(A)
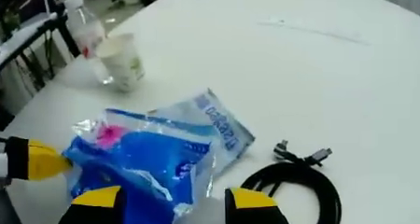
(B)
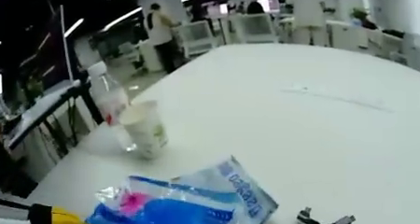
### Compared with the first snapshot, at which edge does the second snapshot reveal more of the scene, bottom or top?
top

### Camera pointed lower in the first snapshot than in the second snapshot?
yes

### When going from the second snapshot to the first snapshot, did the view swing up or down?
down

